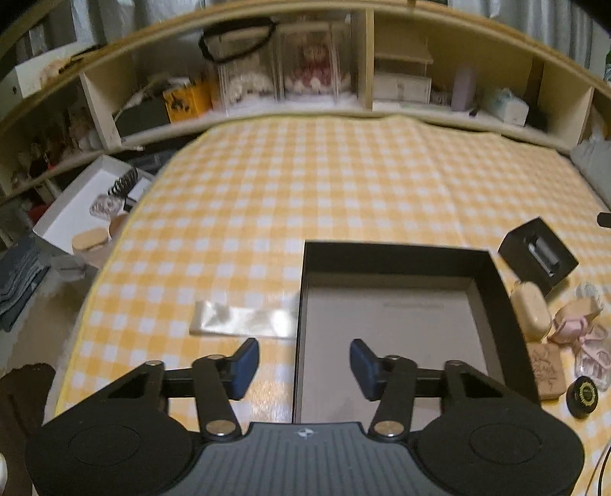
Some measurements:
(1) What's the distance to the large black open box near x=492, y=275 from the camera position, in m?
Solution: 0.257 m.
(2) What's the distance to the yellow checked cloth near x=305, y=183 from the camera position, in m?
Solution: 0.428 m.
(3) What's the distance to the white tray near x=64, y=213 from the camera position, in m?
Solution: 0.491 m.
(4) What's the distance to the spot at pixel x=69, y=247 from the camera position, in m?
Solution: 0.466 m.
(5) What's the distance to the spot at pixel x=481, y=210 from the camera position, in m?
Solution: 0.396 m.
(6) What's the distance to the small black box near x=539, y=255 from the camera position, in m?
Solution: 0.318 m.
